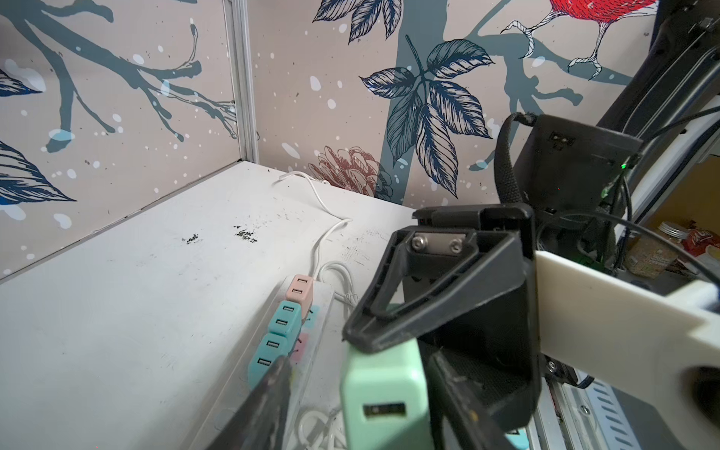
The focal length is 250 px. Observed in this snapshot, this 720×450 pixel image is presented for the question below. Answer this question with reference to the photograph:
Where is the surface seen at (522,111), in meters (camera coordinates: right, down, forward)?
(0.350, -0.228, 0.548)

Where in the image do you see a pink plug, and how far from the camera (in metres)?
(299,290), 0.320 metres

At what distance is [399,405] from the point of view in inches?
2.94

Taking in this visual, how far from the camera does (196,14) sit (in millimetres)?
553

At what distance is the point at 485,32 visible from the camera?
0.496 meters

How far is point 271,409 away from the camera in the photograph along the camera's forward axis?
0.247 ft

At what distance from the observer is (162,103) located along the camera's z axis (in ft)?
1.781

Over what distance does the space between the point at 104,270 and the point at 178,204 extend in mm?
190

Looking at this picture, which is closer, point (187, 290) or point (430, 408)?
point (430, 408)

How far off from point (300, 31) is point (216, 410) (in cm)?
69.3

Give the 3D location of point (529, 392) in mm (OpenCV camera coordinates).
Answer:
(77, 71, 118)

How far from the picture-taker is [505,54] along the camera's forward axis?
1.658ft

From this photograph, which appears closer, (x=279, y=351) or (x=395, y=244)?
(x=395, y=244)

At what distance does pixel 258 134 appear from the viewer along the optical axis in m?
0.785

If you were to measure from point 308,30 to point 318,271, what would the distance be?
1.725 feet

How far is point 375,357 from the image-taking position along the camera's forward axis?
0.080 m

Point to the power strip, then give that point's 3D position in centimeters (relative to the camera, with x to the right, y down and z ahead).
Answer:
(327, 291), at (-5.0, 9.4, 38.6)

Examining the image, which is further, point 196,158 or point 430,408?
point 196,158

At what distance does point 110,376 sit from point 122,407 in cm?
4.2
